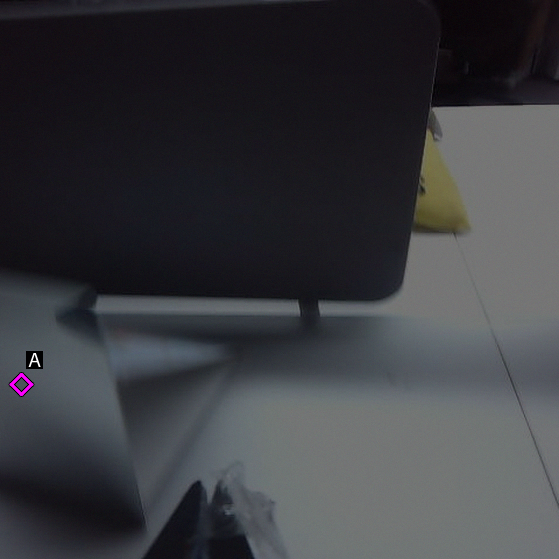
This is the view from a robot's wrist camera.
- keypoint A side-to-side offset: 16 centimetres left
